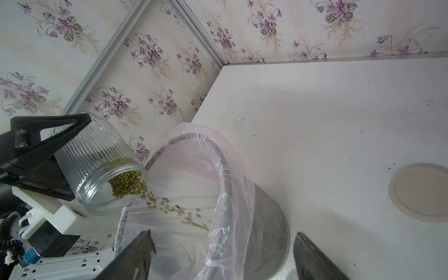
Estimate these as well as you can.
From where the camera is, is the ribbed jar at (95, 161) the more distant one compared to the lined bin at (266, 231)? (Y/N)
N
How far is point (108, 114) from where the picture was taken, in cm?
The depth is 63.5 cm.
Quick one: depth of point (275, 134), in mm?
It's 509 mm away.
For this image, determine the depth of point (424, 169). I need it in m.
I'd say 0.302 m.
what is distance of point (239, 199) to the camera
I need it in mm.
Around 196 mm.
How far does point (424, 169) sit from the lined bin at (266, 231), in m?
It comes to 0.291 m.
